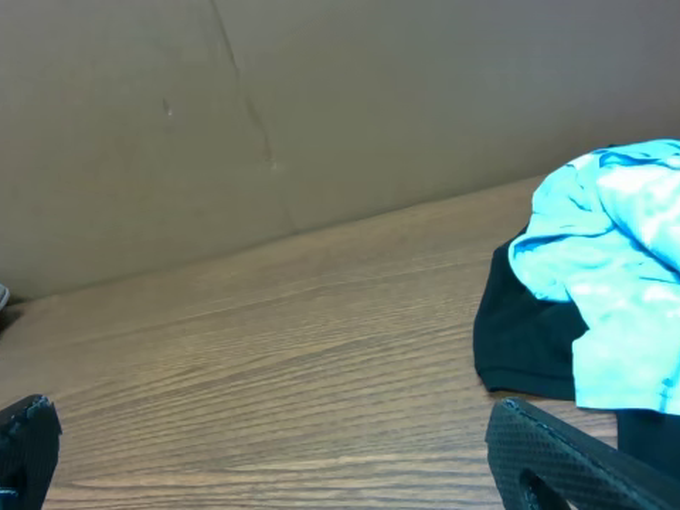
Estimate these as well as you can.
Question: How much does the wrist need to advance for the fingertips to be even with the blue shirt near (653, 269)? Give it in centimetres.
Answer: 22.1

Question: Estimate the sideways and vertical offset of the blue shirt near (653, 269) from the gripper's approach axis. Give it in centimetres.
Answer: right: 27.1 / down: 7.5

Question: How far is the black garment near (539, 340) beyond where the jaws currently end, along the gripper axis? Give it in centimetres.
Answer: 20.1

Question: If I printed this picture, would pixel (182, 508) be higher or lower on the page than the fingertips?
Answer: lower

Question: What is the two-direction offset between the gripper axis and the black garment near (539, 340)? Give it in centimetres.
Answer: right: 19.0 / down: 12.2

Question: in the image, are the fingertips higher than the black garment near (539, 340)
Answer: no

